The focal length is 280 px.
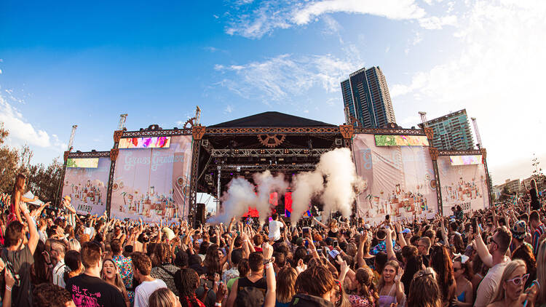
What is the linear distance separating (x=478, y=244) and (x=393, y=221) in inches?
611

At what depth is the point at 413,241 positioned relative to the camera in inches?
211

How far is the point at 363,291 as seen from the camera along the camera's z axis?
2861mm

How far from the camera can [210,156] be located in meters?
20.4

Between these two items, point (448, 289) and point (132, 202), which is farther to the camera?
point (132, 202)

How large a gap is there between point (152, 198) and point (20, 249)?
16.3 meters

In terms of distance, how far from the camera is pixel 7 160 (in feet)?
74.3

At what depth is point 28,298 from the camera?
2797 millimetres

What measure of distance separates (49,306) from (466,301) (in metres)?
3.58

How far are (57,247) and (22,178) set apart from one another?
1173mm

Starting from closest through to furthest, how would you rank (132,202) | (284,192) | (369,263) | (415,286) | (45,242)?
(415,286), (45,242), (369,263), (132,202), (284,192)

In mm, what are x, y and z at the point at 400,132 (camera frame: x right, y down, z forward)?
(8800, -1437, 19688)

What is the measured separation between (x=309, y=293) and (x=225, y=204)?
22.8 meters

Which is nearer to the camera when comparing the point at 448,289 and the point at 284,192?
the point at 448,289

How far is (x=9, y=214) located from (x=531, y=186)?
33.5ft

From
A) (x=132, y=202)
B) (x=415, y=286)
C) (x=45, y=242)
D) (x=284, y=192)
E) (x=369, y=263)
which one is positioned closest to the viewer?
(x=415, y=286)

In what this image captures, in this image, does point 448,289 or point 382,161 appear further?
point 382,161

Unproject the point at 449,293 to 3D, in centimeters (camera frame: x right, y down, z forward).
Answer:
(171, 135, 275)

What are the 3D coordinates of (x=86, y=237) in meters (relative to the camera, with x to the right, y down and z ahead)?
(-3.28, 1.48, 5.02)

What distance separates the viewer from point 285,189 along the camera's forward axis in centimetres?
2422

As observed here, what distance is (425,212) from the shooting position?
18625 mm

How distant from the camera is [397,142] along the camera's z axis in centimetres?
1953

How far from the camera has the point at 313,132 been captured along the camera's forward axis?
18406 millimetres
